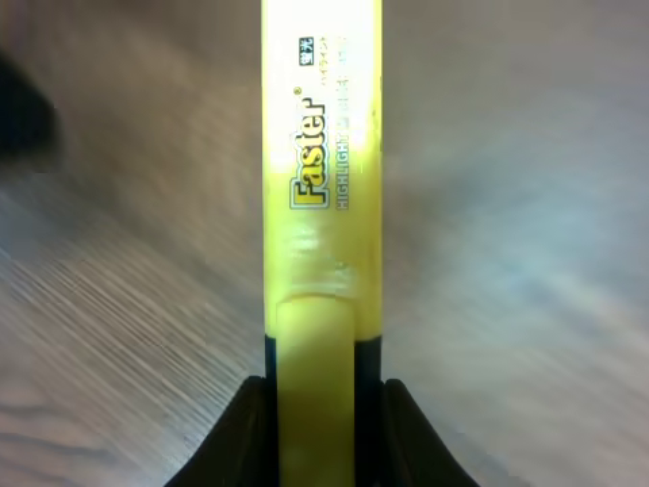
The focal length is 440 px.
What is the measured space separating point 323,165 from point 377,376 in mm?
45

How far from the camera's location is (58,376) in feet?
0.632

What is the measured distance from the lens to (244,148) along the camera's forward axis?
183mm

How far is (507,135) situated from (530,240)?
0.132 feet

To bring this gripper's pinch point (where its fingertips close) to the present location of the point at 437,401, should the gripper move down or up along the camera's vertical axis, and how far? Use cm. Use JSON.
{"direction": "down", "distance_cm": 2.4}

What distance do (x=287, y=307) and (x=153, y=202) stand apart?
12.3 cm

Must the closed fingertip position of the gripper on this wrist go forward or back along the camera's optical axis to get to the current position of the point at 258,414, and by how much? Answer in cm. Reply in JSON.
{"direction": "back", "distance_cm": 2.0}

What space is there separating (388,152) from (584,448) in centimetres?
12.9

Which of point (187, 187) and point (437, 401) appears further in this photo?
point (187, 187)

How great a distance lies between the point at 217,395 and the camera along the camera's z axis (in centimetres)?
17.9

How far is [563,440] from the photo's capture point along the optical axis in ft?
0.506

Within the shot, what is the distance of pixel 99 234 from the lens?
0.633 feet

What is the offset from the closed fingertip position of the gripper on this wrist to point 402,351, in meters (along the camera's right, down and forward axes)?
(0.028, 0.006, 0.071)

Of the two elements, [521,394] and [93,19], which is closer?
[521,394]

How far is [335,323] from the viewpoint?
0.288 ft

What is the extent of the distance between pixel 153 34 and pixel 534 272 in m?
0.188

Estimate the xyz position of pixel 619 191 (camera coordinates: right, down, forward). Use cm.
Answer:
(10.7, -1.9, 15.6)

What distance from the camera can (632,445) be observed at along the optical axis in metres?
0.150

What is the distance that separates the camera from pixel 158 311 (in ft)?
0.609

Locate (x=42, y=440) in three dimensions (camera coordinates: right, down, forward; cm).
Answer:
(-12.3, 8.6, 19.2)

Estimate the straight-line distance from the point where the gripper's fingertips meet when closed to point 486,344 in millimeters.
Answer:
88

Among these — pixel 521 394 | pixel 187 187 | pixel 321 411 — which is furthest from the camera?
pixel 187 187

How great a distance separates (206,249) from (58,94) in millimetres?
103

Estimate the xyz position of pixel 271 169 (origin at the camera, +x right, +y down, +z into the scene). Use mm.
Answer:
(-11, -15, 92)

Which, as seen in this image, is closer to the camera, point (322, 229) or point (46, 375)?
point (322, 229)

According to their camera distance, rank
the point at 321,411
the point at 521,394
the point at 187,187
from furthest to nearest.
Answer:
the point at 187,187
the point at 521,394
the point at 321,411

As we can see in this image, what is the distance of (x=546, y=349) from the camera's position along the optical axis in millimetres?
157
